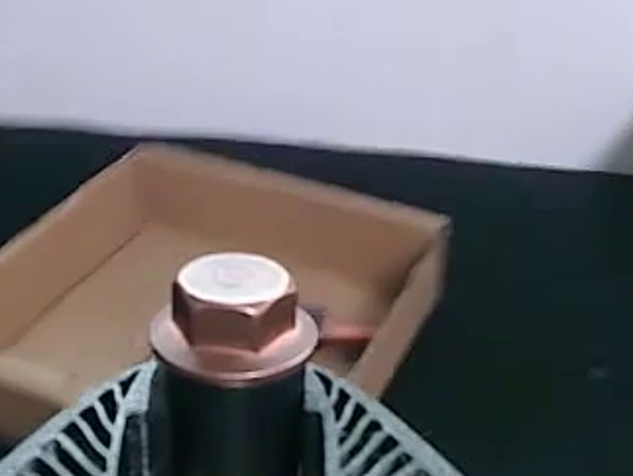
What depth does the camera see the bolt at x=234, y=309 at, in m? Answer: 0.120 meters
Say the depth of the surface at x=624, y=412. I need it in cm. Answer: 36.4 centimeters
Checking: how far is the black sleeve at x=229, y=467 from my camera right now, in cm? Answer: 12.5 centimeters
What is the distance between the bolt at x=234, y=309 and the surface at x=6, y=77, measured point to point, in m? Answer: 0.461 meters
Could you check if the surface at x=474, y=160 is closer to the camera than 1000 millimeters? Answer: yep
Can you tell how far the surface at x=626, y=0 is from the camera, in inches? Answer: 18.1 inches
